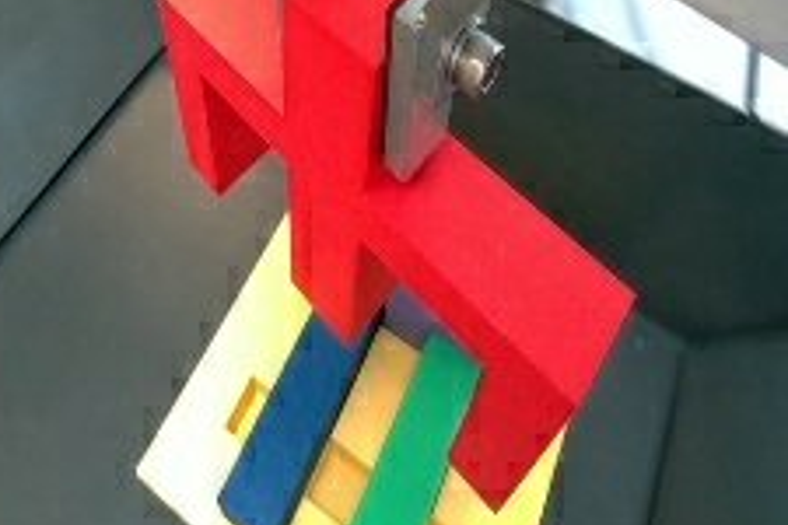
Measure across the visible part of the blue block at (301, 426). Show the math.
Actual span ≈ 4.1 cm
Edges: (262, 409), (326, 438)
Apparent span = √((326 - 262)² + (438 - 409)²) = 70 px
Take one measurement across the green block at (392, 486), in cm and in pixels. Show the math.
Actual span ≈ 3.5 cm
Edges: (372, 479), (431, 500)
Apparent span = √((431 - 372)² + (500 - 479)²) = 63 px
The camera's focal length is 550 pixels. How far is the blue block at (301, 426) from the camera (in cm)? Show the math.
Depth = focal length · actual span / apparent span = 550 · 4.1 / 70 = 32.2 cm
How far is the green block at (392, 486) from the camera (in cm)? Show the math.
Depth = focal length · actual span / apparent span = 550 · 3.5 / 63 = 30.6 cm
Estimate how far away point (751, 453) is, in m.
0.35
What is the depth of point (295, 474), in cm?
32.1
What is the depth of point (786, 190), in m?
0.33
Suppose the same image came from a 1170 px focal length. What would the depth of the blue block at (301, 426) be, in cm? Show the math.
Depth = focal length · actual span / apparent span = 1170 · 4.1 / 70 = 68.5 cm
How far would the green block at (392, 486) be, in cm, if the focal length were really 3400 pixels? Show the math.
Depth = focal length · actual span / apparent span = 3400 · 3.5 / 63 = 188.9 cm
